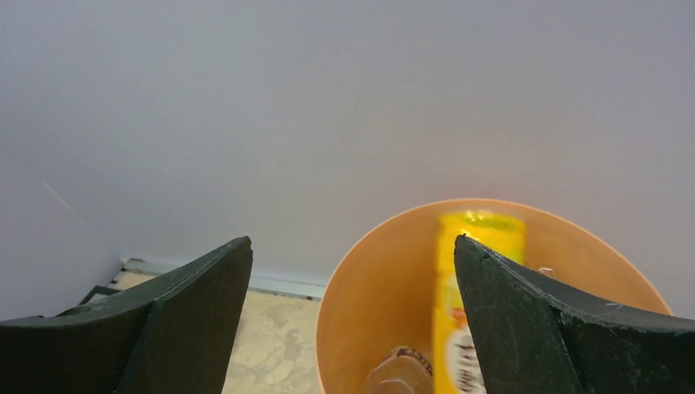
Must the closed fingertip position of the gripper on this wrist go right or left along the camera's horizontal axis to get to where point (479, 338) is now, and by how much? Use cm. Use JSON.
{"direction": "right", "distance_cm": 4.4}

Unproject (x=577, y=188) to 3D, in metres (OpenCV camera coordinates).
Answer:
(0.211, -0.013, 0.334)

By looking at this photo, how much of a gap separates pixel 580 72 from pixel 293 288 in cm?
48.2

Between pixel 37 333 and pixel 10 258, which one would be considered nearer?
pixel 37 333

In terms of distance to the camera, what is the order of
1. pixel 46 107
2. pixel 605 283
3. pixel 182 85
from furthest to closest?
pixel 46 107 → pixel 182 85 → pixel 605 283

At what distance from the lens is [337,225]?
46.9cm

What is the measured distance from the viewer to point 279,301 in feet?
1.888

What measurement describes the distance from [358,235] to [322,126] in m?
0.163

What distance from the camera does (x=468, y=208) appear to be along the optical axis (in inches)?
12.46

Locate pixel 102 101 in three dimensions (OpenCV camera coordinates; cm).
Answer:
(-30.8, -12.3, 43.0)

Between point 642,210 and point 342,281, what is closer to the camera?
point 342,281

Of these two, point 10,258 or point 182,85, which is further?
point 10,258

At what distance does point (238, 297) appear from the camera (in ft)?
0.428

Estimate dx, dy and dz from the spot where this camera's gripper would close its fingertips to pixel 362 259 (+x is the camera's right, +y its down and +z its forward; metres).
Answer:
(0.009, 0.024, 0.164)

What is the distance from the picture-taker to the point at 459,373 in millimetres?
263

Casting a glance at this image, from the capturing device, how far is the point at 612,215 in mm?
344

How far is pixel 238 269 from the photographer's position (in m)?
0.130

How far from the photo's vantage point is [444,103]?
0.313 metres

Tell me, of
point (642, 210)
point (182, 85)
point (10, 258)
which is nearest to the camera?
point (642, 210)

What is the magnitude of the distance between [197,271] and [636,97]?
32.3 centimetres

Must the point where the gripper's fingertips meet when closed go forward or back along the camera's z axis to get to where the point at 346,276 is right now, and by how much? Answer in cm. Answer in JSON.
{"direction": "forward", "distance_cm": 15.1}

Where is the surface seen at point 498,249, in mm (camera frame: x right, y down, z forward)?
(121, 39, 297)

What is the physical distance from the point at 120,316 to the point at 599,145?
35.2 cm

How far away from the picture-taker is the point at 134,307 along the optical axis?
73 millimetres

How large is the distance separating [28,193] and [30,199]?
0.038 feet

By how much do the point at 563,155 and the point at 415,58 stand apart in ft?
0.520

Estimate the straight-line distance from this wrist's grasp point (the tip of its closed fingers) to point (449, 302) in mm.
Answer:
168
